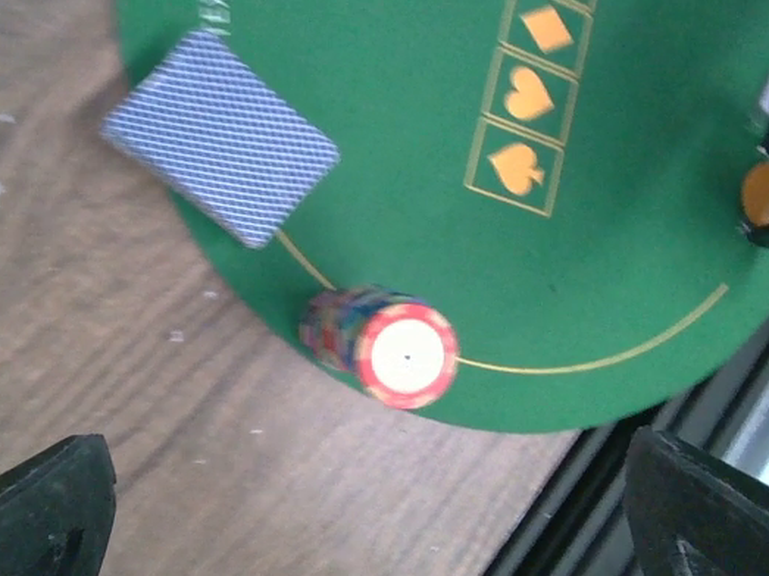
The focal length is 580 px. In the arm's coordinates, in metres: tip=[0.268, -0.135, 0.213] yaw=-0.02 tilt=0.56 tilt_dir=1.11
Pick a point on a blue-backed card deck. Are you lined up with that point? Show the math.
Blue-backed card deck: pixel (202, 121)
Spot straight below the gripper: (263, 354)
Error right in the image ≈ -0.032 m
Error up in the image ≈ 0.109 m
Image right, in the arm's axes = (cos(yaw), sin(yaw)) = (cos(-0.02), sin(-0.02)) = (1.000, -0.020)
Image up, in the arm's axes = (-sin(yaw), cos(yaw)) = (0.020, 1.000)
Move = error right × image right + error up × image up = -0.032 × (1.000, -0.020) + 0.109 × (0.020, 1.000) = (-0.030, 0.110) m
Target = tip + move = (0.268, -0.135) + (-0.030, 0.110) = (0.238, -0.025) m
Length of the move = √((-0.030)² + 0.110²) = 0.114 m
Lined up (within 0.02 m)? 0.114 ≥ 0.02, so no
